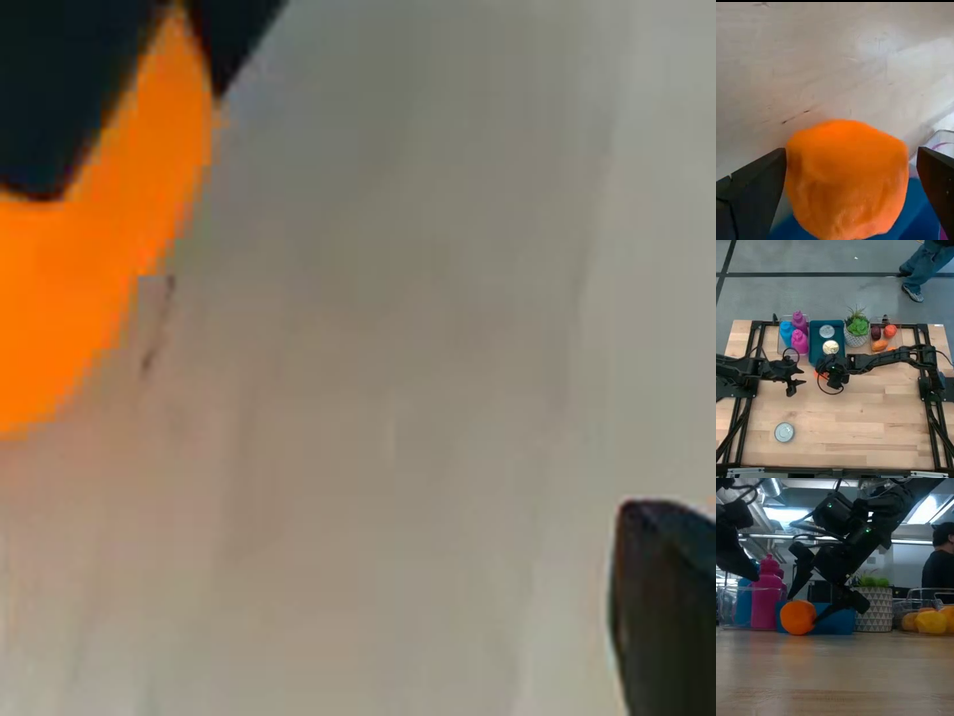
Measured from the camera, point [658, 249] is 27 centimeters away.
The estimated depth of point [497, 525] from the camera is 23 centimeters.
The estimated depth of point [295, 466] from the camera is 23 centimeters.
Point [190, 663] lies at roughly 21 centimeters from the camera.
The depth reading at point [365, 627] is 22 centimeters.
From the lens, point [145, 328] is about 24 centimeters away.
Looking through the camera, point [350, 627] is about 22 centimeters away.
